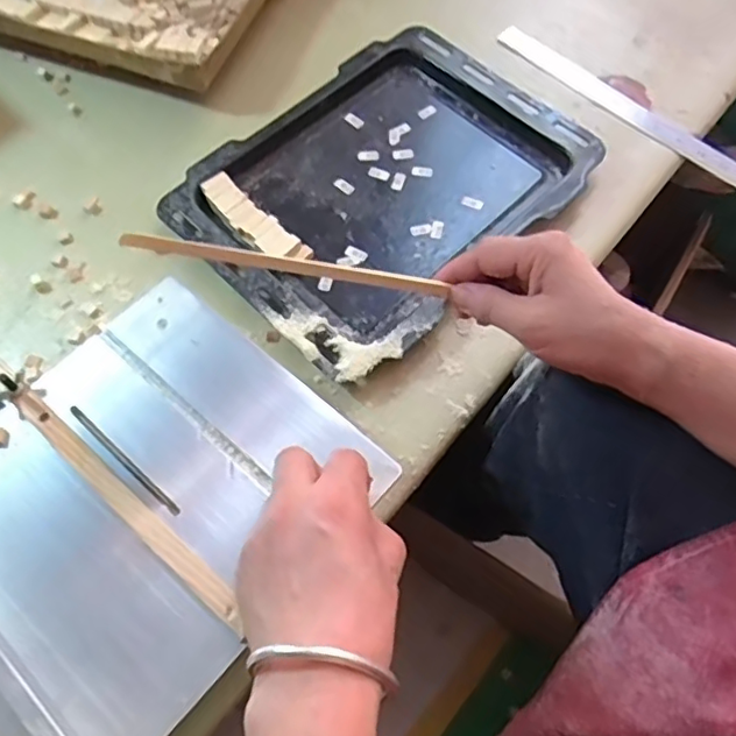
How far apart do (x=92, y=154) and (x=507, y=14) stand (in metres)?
0.473

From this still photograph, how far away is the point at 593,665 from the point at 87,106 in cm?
68.7

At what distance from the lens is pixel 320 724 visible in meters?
0.273

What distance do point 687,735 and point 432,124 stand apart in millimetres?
565

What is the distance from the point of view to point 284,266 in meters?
0.399

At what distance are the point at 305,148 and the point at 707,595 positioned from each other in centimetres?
51.7

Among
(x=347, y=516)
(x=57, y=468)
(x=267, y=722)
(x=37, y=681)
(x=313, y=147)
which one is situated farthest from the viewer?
(x=313, y=147)

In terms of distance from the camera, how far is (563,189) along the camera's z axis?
61.6 cm

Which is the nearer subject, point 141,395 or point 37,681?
point 37,681

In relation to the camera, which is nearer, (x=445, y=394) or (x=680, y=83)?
(x=445, y=394)

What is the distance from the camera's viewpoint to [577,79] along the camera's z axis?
704 mm

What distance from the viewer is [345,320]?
22.76 inches

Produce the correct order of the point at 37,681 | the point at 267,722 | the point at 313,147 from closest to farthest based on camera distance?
the point at 267,722
the point at 37,681
the point at 313,147

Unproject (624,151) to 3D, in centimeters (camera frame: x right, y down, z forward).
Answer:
(25.4, -21.4, 65.4)

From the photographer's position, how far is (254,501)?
0.414m

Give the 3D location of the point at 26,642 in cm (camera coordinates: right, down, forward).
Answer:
(-19.5, 15.6, 37.6)

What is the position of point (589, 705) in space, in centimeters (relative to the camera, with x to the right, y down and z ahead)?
(12.6, 19.2, 37.6)

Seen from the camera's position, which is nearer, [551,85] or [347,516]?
[347,516]

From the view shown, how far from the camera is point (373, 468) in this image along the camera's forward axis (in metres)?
0.422

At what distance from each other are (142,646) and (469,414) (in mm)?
294

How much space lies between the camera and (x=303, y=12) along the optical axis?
756mm

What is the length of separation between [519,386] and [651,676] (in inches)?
8.40

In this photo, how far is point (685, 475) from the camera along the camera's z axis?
40.2cm
